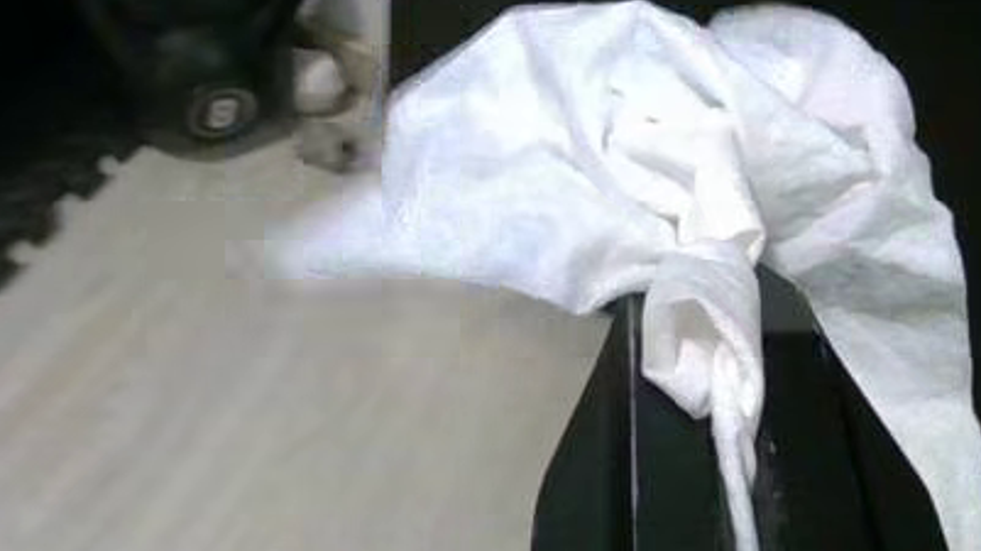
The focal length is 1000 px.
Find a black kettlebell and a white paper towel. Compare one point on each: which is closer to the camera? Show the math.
Black kettlebell: at (189, 3), depth ≈ 86.9 cm
White paper towel: at (603, 150), depth ≈ 11.2 cm
Comparison: 11.2 < 86.9
Closer to the camera: white paper towel
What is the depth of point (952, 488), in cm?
12.2
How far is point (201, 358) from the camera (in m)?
0.84
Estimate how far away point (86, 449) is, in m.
0.78
